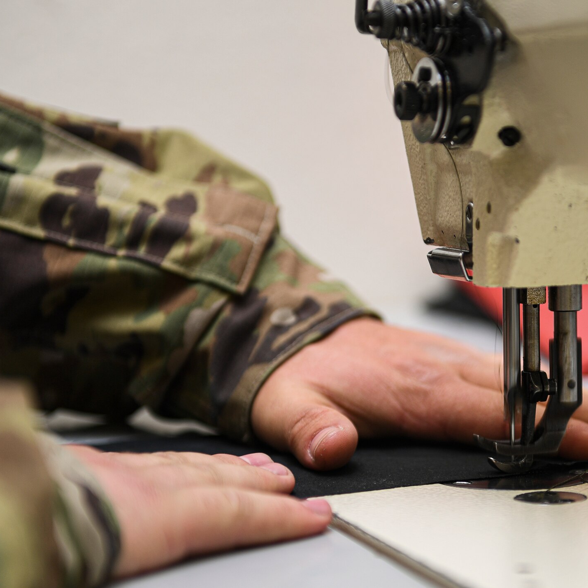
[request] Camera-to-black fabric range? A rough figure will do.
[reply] Approx. 48 centimetres
